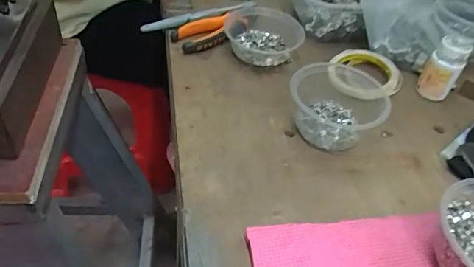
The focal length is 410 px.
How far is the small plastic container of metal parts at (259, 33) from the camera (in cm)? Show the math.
Edges: (225, 34), (305, 34)
Actual size ≈ 12.0 cm
Size in pixels = 305 - 225 = 80 px
Distance = focal length * actual size / size in pixels = 410 * 12.0 / 80 = 61.5 cm
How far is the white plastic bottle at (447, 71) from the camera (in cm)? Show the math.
Edges: (463, 36), (425, 98)
Actual size ≈ 10.1 cm
Size in pixels = sqrt((463 - 425)^2 + (98 - 36)^2) = 73 px
Distance = focal length * actual size / size in pixels = 410 * 10.1 / 73 = 56.7 cm
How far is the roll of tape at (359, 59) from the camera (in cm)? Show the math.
Edges: (336, 54), (399, 90)
Actual size ≈ 10.3 cm
Size in pixels = sqrt((399 - 336)^2 + (90 - 54)^2) = 73 px
Distance = focal length * actual size / size in pixels = 410 * 10.3 / 73 = 57.8 cm
